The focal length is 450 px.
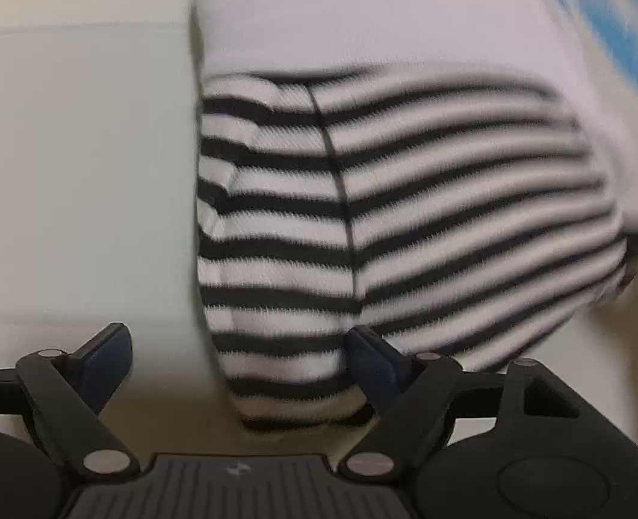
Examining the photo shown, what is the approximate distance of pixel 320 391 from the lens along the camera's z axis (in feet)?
0.447

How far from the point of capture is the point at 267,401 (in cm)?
13.6

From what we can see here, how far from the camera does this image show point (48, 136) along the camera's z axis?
0.145 m

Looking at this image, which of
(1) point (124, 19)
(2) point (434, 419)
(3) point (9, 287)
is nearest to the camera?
(2) point (434, 419)

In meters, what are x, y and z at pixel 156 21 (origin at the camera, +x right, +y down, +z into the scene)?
(-0.069, -0.106, 0.169)

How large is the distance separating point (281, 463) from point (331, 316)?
0.075m

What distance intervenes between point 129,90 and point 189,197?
0.174 ft

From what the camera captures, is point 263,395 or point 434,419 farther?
point 263,395

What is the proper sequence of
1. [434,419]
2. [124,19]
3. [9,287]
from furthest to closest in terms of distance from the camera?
[124,19] > [9,287] > [434,419]

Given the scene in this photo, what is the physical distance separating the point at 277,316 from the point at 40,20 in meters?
0.166

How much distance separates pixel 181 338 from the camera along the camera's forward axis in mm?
149

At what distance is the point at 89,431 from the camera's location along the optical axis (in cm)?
6.4

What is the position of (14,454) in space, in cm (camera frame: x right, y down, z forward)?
(-4.5, 3.2, 5.2)

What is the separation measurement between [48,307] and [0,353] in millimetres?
26

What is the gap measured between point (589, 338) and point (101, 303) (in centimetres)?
24.3

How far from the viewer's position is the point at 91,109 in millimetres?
153

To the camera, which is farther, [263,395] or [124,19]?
[124,19]

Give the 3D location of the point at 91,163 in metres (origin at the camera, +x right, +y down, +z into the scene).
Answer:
(-0.085, -0.036, 0.149)

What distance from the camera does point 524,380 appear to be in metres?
0.090

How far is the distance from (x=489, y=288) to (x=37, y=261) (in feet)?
0.520

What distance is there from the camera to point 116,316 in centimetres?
14.3

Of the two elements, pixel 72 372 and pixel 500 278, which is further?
pixel 500 278

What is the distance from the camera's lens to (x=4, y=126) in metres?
0.139
